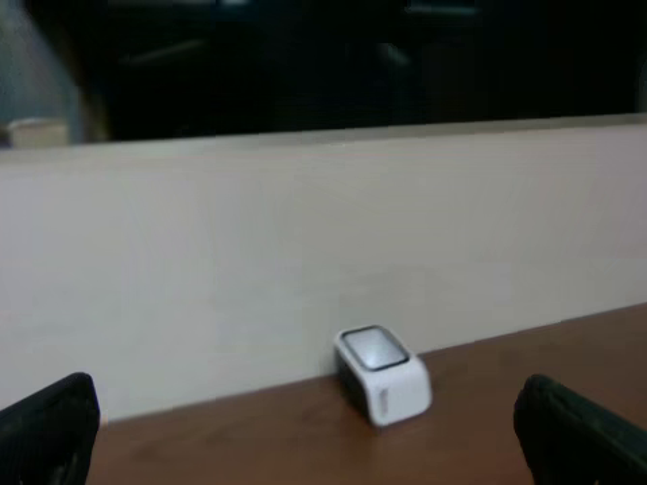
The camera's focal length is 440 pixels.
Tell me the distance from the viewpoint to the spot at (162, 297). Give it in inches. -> 23 inches
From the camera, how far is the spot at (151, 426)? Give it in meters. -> 0.57 meters
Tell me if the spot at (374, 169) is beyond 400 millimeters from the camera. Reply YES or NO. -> YES
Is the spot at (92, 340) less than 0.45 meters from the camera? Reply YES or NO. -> NO
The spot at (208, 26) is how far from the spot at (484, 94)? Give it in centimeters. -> 50 centimeters
